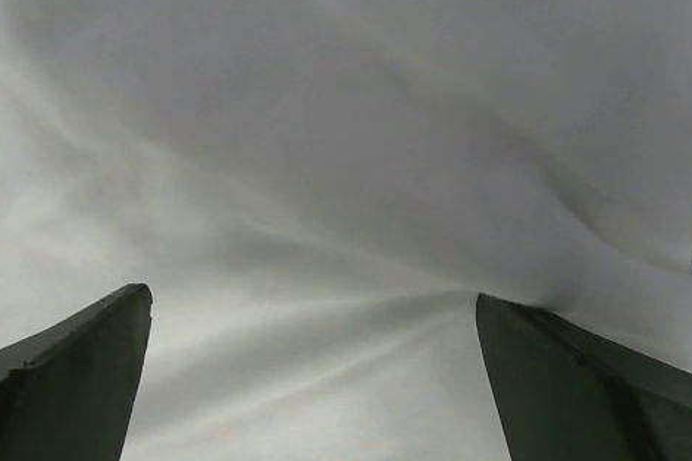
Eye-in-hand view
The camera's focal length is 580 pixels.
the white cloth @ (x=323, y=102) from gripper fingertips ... 2.0 in.
